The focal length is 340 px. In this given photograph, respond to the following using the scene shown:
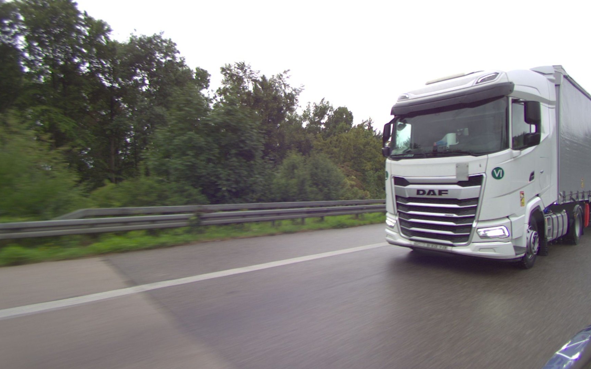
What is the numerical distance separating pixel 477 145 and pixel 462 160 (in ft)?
1.15

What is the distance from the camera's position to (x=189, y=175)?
1333 cm

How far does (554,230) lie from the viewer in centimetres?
731

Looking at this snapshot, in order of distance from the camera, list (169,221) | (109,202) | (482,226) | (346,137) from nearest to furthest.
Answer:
(482,226), (169,221), (109,202), (346,137)

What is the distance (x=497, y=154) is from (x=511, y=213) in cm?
97

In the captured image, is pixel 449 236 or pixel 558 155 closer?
pixel 449 236

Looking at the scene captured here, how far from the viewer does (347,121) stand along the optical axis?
5018cm

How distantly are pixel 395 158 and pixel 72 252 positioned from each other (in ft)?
22.7

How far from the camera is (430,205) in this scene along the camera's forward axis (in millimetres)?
6574

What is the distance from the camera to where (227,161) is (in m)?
14.0

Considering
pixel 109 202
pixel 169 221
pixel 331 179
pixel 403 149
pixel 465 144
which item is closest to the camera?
pixel 465 144

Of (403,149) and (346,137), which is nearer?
(403,149)

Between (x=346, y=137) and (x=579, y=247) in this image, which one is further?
(x=346, y=137)

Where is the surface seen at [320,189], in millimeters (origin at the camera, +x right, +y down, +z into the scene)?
(1468, 291, 19876)

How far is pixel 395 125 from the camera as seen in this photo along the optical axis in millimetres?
7684

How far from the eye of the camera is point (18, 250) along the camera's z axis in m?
6.37

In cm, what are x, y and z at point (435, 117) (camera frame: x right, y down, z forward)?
(335, -155, 814)

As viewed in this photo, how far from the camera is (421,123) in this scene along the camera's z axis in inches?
317

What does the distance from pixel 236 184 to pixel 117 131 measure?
31.7 metres

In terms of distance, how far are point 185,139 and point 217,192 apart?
7.80 feet

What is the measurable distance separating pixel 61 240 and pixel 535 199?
963 centimetres

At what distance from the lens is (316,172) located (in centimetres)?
2011

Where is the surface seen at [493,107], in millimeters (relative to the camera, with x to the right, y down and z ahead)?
(4147, -1549, 7156)
